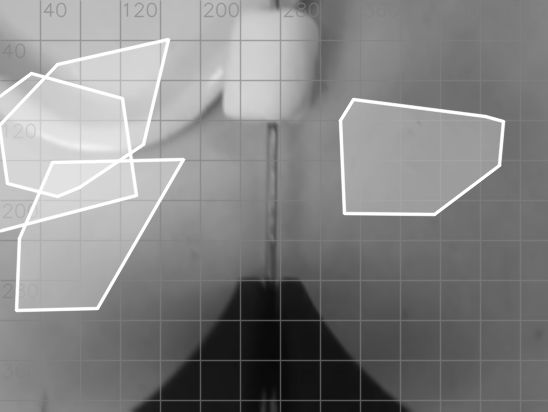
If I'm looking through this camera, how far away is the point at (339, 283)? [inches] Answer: 5.2
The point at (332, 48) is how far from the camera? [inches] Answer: 5.6
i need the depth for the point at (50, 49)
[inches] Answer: 5.1
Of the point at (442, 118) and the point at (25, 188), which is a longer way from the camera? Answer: point at (442, 118)
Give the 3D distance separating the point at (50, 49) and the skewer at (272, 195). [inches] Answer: 2.7
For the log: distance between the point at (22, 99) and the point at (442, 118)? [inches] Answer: 4.4
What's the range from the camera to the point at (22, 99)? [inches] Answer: 4.7
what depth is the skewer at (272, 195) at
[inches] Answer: 5.1
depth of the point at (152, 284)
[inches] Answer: 4.9
